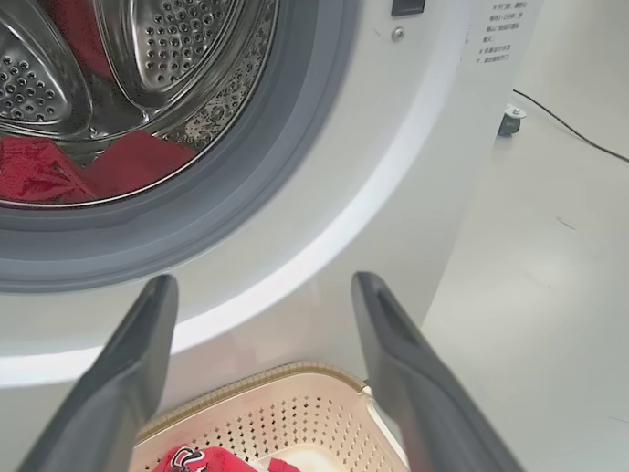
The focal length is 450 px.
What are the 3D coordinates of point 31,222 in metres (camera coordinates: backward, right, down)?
(-0.278, -0.188, -0.008)

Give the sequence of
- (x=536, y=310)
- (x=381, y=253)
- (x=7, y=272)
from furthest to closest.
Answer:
(x=536, y=310) > (x=381, y=253) > (x=7, y=272)

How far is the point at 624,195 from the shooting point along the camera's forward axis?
0.89m

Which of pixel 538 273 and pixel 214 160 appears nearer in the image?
pixel 214 160

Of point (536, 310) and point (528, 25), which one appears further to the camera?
point (536, 310)

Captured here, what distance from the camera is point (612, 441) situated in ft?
1.79

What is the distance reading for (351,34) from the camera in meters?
0.24

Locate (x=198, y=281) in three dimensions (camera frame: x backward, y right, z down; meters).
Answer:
(-0.323, -0.085, 0.034)

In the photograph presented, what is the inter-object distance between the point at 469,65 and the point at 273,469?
15.47 inches

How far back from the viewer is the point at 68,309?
287 millimetres

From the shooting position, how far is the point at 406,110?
0.978 feet

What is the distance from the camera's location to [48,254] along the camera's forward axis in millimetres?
263

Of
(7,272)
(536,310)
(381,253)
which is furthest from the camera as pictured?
(536,310)

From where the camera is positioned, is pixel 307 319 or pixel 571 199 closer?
pixel 307 319

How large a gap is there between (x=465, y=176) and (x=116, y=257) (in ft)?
0.84

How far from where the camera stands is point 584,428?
555 millimetres

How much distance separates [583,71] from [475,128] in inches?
48.51

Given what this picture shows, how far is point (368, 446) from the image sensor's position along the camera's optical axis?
0.41 meters

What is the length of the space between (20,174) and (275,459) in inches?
14.02

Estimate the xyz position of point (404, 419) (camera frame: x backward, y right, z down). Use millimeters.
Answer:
(-74, 14, 29)

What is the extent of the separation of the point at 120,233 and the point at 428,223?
234 mm

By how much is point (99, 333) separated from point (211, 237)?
11.1 centimetres

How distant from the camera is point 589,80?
1.26 meters
